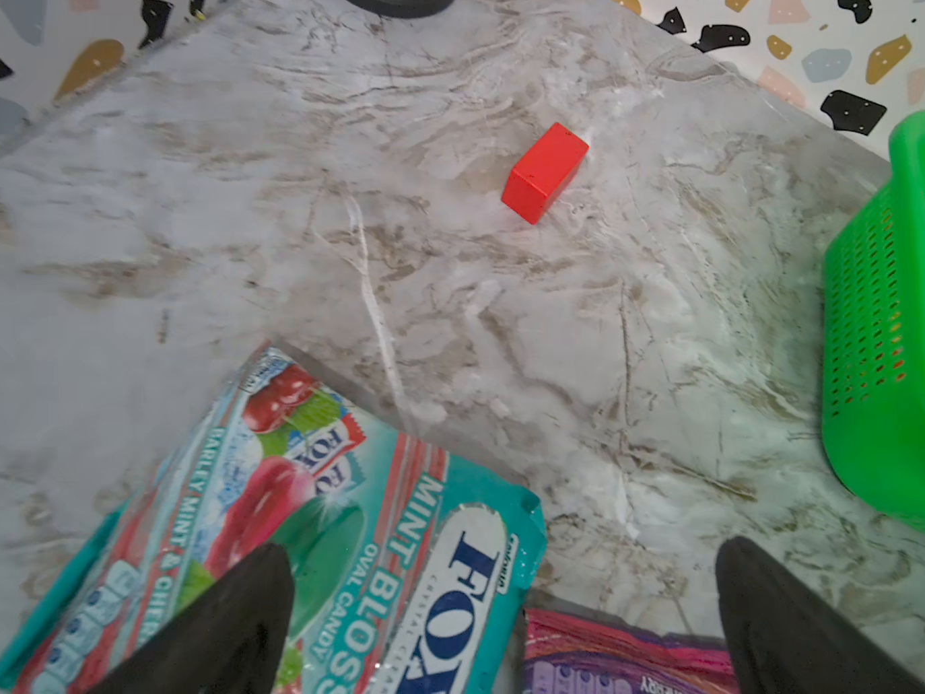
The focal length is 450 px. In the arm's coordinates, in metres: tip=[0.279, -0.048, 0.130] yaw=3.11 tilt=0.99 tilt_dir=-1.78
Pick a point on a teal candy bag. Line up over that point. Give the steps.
Teal candy bag: at (413, 540)
Going straight down, the gripper lands at: (437, 567)
Error right in the image ≈ -0.009 m
Error up in the image ≈ 0.009 m
Image right, in the arm's axes = (cos(yaw), sin(yaw)) = (cos(3.11), sin(3.11)) = (-1.000, 0.032)
Image up, in the arm's axes = (-sin(yaw), cos(yaw)) = (-0.032, -1.000)
Move = error right × image right + error up × image up = -0.009 × (-1.000, 0.032) + 0.009 × (-0.032, -1.000) = (0.009, -0.009) m
Target = tip + move = (0.279, -0.048) + (0.009, -0.009) = (0.288, -0.057) m
Distance to move = √(0.009² + (-0.009)²) = 0.013 m
Lined up before moving (within 0.02 m)? 0.013 < 0.02, so yes
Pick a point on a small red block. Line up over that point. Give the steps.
Small red block: at (543, 170)
Going straight down, the gripper lands at: (437, 567)
Error right in the image ≈ 0.051 m
Error up in the image ≈ 0.200 m
Image right, in the arm's axes = (cos(yaw), sin(yaw)) = (cos(3.11), sin(3.11)) = (-1.000, 0.032)
Image up, in the arm's axes = (-sin(yaw), cos(yaw)) = (-0.032, -1.000)
Move = error right × image right + error up × image up = 0.051 × (-1.000, 0.032) + 0.200 × (-0.032, -1.000) = (-0.057, -0.198) m
Target = tip + move = (0.279, -0.048) + (-0.057, -0.198) = (0.222, -0.246) m
Distance to move = √((-0.057)² + (-0.198)²) = 0.206 m
Lined up before moving (within 0.02 m)? 0.206 ≥ 0.02, so no
